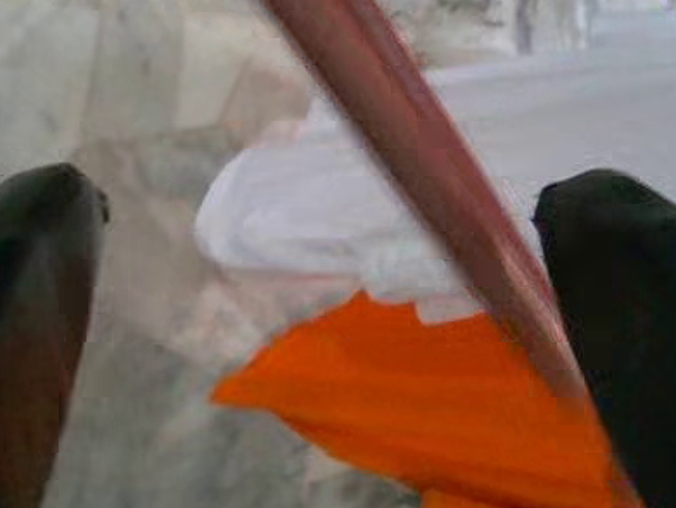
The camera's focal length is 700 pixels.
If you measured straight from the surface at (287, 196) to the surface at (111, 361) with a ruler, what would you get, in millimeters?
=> 304 mm or so.
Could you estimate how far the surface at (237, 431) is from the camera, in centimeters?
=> Approximately 100.4 cm.
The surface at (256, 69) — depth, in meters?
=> Approximately 1.043 m.
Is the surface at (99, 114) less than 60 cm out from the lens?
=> No.
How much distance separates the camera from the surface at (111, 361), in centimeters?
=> Roughly 86.6 cm from the viewpoint.
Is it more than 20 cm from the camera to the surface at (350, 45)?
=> No.
